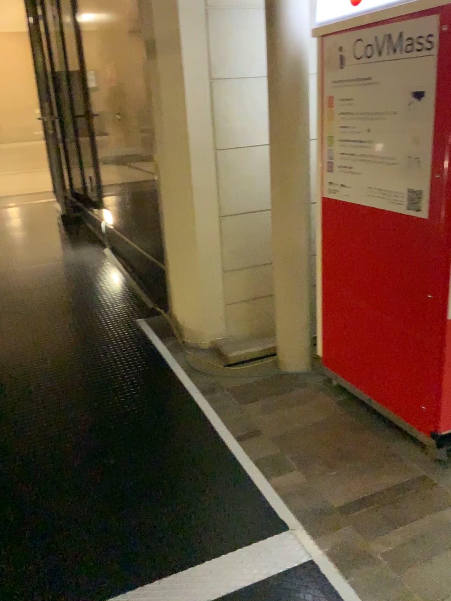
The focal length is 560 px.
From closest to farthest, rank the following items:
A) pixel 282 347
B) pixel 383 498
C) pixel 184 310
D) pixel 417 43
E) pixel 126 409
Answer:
pixel 417 43
pixel 383 498
pixel 126 409
pixel 282 347
pixel 184 310

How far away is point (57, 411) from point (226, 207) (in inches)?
61.4

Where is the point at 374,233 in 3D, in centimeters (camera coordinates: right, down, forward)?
(68, -30, 254)

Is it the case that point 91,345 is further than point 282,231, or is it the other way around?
point 91,345

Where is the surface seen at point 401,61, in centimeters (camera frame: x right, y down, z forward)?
(69, -93, 216)

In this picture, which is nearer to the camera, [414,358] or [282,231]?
[414,358]

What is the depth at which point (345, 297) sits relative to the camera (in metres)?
2.85

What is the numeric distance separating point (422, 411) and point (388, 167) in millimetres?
1066

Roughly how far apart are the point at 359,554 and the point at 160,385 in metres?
1.41

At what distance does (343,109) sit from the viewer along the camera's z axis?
2570 mm

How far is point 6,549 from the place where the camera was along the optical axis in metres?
2.03

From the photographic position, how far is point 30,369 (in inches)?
127

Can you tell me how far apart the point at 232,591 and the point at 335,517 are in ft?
1.71

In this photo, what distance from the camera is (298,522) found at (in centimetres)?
212

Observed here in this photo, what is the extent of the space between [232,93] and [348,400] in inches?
74.0

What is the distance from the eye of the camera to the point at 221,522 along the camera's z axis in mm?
2112

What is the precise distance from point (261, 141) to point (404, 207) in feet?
4.52

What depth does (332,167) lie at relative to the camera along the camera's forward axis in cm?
275

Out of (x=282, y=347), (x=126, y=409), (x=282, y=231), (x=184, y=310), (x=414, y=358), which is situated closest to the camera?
(x=414, y=358)

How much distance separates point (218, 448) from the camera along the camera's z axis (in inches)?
99.0

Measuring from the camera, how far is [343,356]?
299 centimetres

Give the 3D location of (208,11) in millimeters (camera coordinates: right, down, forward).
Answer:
(-97, -1616, 3095)

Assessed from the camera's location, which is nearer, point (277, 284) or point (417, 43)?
point (417, 43)
